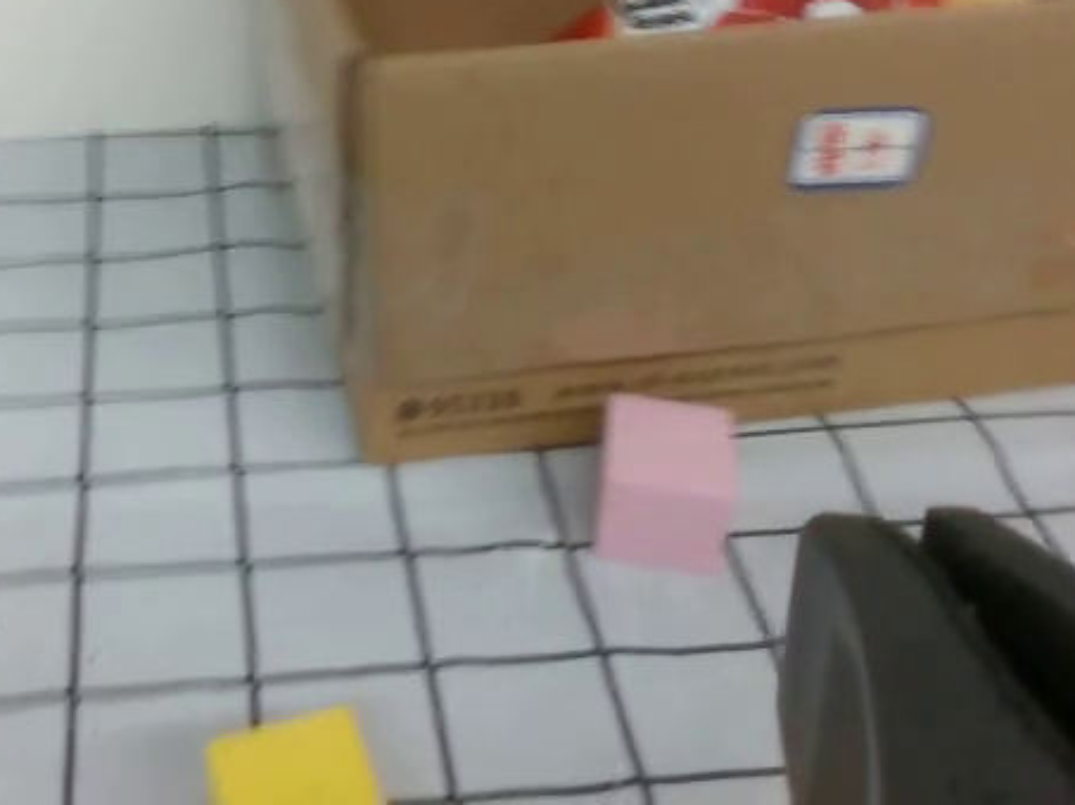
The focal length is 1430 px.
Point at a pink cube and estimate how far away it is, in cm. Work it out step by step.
Position in the image: (663, 480)
Endpoints: (654, 566), (677, 401)
Span in the image = √((677 − 654)² + (566 − 401)²) = 167 px
Physical span ≈ 4.9 cm
Depth = focal length × physical span / span in the image = 1430 × 4.9 / 167 = 42.0 cm
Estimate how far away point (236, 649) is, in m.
0.399
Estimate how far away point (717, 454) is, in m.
0.414
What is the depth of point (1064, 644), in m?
0.090
